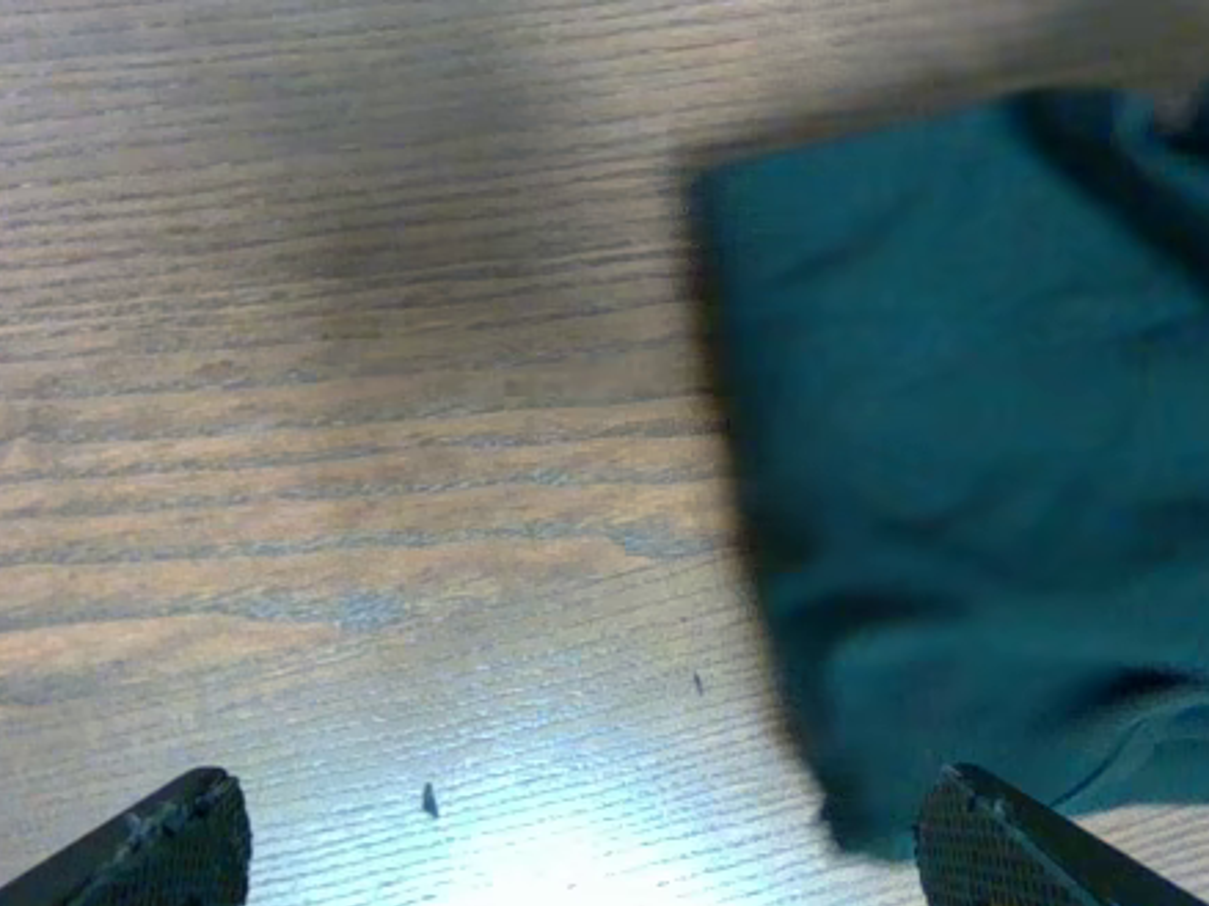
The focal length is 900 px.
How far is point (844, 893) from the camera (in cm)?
25.7
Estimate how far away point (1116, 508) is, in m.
0.268
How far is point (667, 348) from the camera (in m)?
0.265
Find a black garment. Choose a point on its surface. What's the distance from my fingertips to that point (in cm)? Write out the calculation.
Where the fingertips would meet: pixel (579, 813), depth ≈ 9.5 cm
Black garment: pixel (1091, 326), depth ≈ 27.5 cm
Ahead = object depth - fingertip depth = 27.5 - 9.5 = 18.0 cm
Right of the fingertips ≈ 15.7 cm
Down from the fingertips ≈ -8.7 cm
Distance = sqrt(ahead^2 + right^2 + down^2) = sqrt(18.0^2 + 15.7^2 + (-8.7)^2) = 25.4 cm
